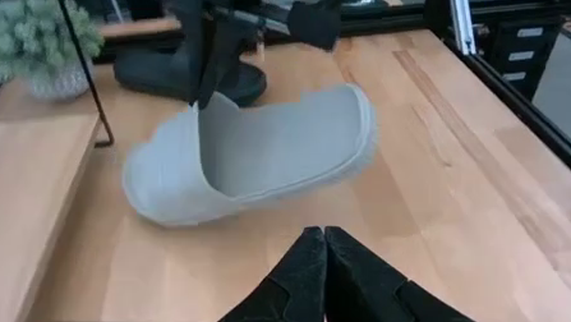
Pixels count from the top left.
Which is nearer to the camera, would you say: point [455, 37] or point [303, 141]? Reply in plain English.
Point [303, 141] is closest.

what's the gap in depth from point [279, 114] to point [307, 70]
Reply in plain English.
Point [307, 70] is 27.8 cm farther back.

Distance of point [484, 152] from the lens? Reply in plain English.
Estimated at 47.2 cm.

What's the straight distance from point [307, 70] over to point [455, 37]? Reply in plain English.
roughly 27.6 cm

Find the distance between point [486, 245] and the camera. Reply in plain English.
36.9 cm or so.

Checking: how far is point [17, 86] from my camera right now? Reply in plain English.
It's roughly 65.7 cm from the lens.

